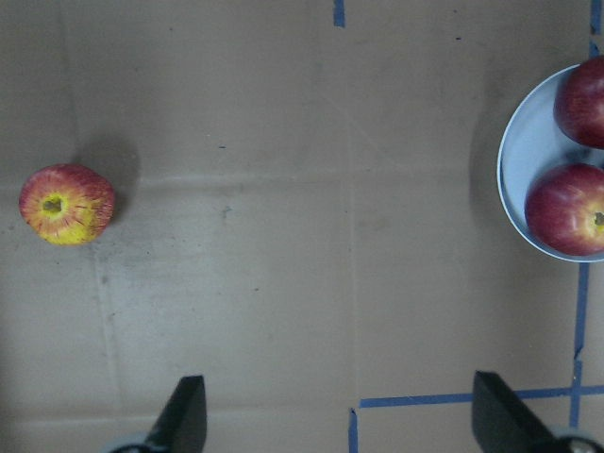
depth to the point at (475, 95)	41 centimeters
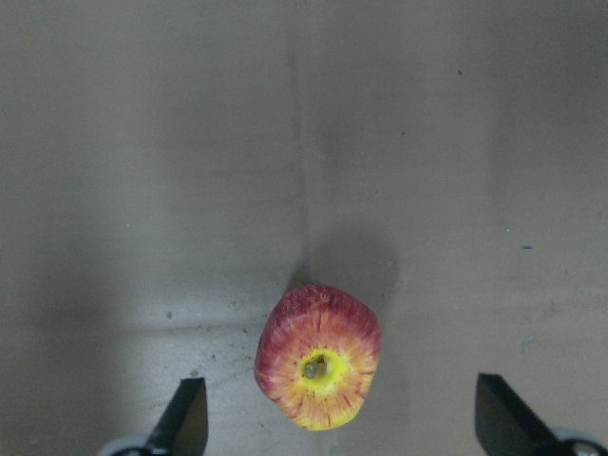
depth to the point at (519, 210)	27 centimeters
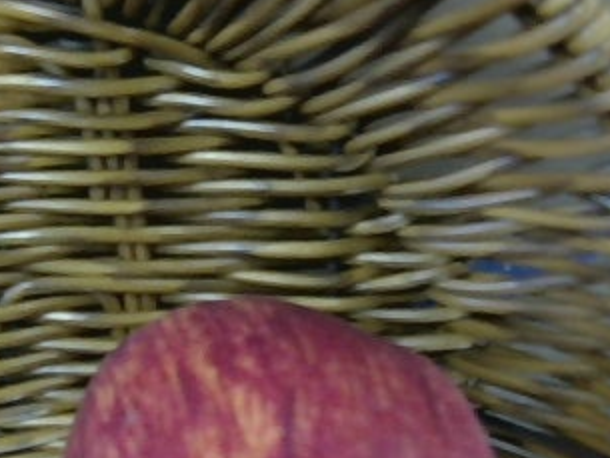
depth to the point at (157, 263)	17 centimeters
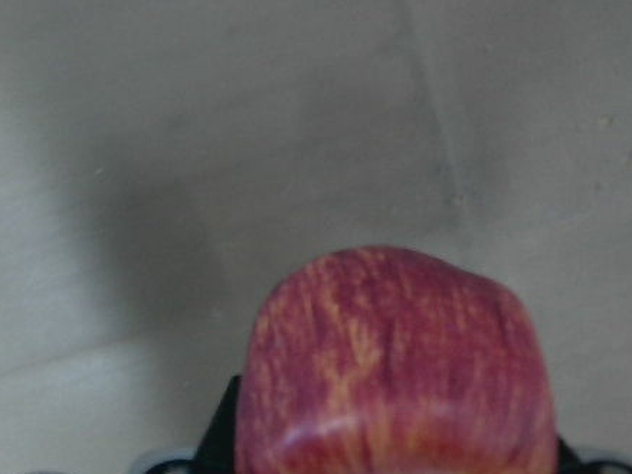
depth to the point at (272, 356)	12 centimeters
